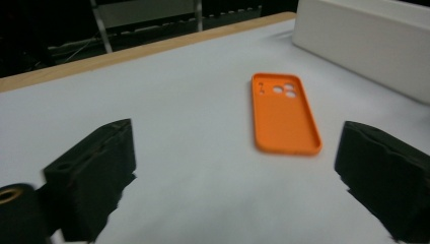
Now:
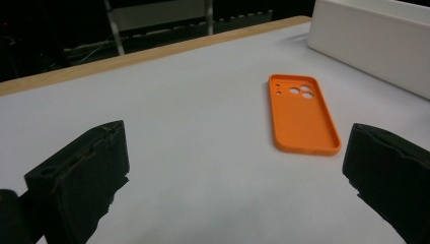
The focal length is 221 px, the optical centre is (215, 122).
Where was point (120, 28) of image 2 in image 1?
[107, 26]
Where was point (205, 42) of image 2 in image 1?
[189, 40]
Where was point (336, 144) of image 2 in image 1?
[317, 145]
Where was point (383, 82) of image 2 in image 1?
[366, 80]
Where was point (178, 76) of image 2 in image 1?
[160, 76]
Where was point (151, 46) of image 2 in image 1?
[140, 43]
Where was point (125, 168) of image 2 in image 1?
on the gripper
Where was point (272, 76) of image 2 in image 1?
[255, 75]
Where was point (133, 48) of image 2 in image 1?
[121, 45]
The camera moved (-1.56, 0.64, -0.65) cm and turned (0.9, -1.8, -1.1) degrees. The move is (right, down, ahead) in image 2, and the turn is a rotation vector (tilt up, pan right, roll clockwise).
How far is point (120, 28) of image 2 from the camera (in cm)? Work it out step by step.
Match in image 1: (107, 26)
Lens distortion: small
Corrected for the turn = (107, 26) rotated by (-0.9, 1.8, 1.1) degrees = (118, 30)
Parallax in x = 118 - 120 = -2 px, too small to triangulate
Depth: about 155.0 cm
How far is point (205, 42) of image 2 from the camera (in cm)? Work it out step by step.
Match in image 1: (189, 40)
Lens distortion: small
Corrected for the turn = (189, 40) rotated by (-0.9, 1.8, 1.1) degrees = (198, 44)
Parallax in x = 198 - 205 = -7 px, too small to triangulate
Depth: about 53.1 cm
